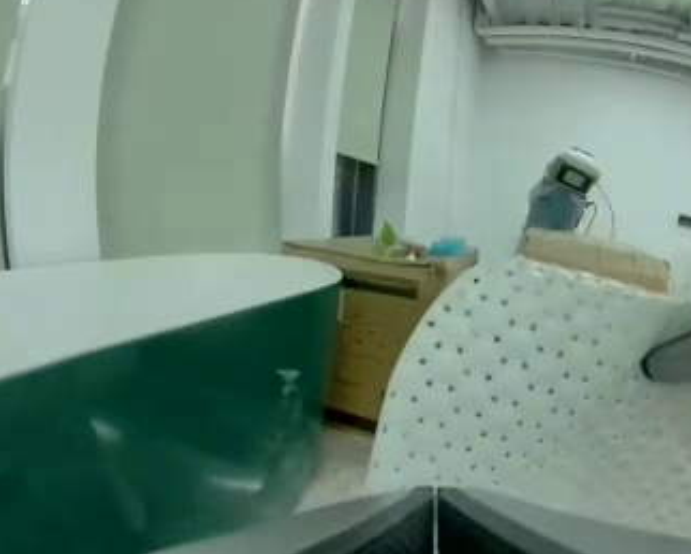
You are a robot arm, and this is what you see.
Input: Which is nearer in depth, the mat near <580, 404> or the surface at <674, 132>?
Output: the mat near <580, 404>
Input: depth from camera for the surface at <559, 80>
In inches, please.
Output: 97.3 inches
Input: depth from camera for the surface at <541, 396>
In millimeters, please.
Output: 169 millimeters
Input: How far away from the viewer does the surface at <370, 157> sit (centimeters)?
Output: 198.0 centimeters
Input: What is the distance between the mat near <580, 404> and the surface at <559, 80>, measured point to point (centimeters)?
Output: 354.4 centimeters
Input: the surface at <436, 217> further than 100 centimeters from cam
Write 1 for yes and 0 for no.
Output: 1
